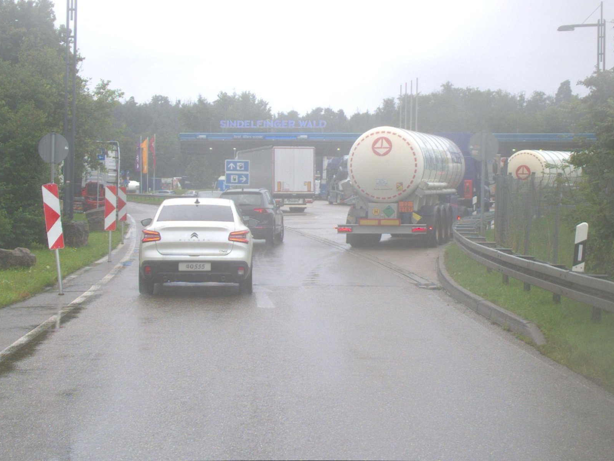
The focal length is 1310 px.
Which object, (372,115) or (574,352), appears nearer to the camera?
(574,352)

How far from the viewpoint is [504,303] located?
18.0 metres

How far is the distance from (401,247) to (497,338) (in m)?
20.1

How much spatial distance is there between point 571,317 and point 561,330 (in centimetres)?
54

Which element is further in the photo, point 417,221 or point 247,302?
point 417,221

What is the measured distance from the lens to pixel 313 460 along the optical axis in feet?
25.7

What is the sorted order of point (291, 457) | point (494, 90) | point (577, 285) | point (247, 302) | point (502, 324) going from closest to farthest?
point (291, 457)
point (577, 285)
point (502, 324)
point (247, 302)
point (494, 90)

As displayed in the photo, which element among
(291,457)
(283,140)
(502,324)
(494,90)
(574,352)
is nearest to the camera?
(291,457)

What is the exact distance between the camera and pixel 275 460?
793 centimetres

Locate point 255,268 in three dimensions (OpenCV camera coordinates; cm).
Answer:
(-75, 56, 1935)

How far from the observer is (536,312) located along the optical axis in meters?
16.5

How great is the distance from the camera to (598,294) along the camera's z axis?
14.6m

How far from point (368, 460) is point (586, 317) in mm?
7817

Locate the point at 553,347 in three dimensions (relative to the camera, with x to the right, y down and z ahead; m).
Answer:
(2.63, 1.24, 14.07)

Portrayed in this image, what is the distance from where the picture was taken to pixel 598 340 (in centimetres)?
1406

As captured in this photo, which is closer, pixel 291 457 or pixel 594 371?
pixel 291 457

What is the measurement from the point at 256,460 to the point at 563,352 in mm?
6631

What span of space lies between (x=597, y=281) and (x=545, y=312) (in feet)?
5.16

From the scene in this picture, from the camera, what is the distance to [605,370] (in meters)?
12.3

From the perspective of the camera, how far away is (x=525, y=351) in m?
14.7

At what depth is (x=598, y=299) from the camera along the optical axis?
1460cm

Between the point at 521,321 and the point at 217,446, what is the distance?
810 cm

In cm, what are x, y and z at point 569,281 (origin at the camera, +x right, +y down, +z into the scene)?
(298, 57, 1498)
